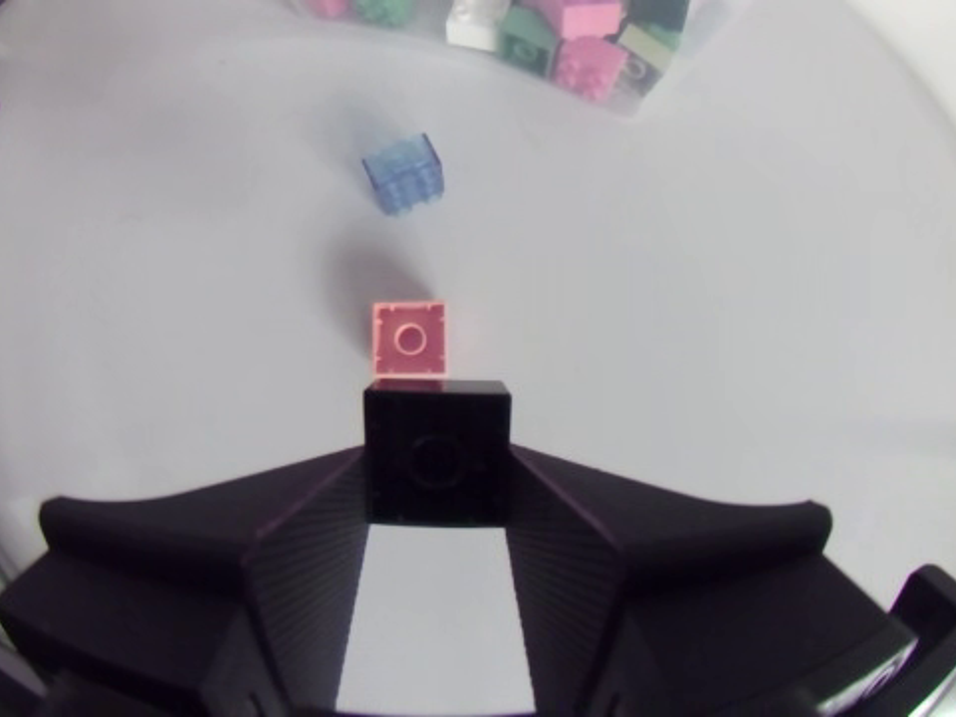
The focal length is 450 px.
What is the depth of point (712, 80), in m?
0.22
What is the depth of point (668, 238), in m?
0.21
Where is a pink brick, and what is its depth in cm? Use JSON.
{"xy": [409, 325], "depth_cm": 19.0}
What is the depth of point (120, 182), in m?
0.23
